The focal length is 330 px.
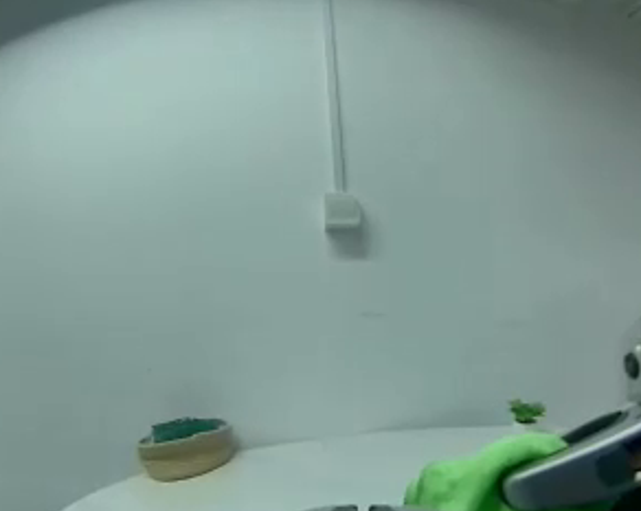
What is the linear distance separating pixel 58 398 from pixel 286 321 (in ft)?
2.293

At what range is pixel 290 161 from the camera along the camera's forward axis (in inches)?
35.68

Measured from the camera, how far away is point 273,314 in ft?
2.713

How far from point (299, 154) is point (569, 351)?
3.296 feet

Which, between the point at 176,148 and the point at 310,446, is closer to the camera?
the point at 310,446

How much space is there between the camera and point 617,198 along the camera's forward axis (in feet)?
3.137

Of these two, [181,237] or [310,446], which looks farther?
[181,237]

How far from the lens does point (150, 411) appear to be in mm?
763

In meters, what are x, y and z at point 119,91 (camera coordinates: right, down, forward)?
(-0.601, -0.519, 0.934)

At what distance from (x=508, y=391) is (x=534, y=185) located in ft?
2.126

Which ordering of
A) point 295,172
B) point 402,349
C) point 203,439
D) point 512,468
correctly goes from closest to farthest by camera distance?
1. point 512,468
2. point 203,439
3. point 402,349
4. point 295,172

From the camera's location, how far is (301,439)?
0.765 m

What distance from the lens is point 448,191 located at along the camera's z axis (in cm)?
91.1

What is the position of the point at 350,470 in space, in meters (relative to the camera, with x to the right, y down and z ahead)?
(0.054, 0.434, 0.574)

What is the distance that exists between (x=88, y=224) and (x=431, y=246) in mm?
940

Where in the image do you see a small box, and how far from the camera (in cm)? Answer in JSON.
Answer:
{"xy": [343, 218], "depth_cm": 83.8}

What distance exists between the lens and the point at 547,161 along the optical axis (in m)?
0.956

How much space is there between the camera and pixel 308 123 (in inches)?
36.58
